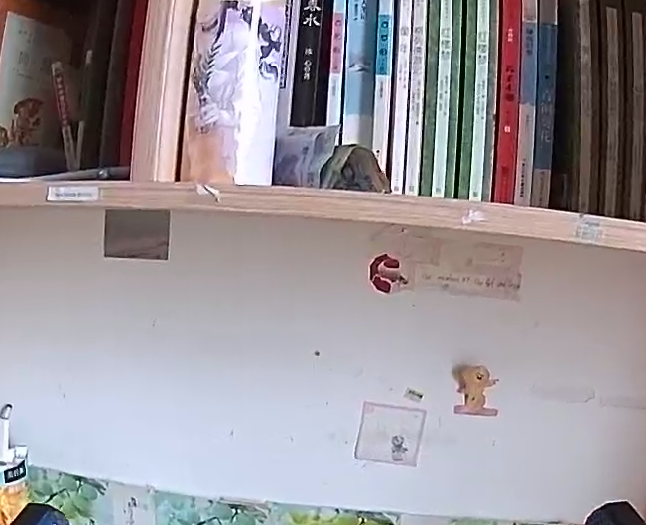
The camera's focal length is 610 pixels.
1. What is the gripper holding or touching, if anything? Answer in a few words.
Nothing that can be seen
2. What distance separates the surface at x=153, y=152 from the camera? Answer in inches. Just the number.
14.5
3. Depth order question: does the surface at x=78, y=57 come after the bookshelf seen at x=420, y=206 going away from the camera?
yep
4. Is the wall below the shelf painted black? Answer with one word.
No
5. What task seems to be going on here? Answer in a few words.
Unclear; camera faces a bookshelf
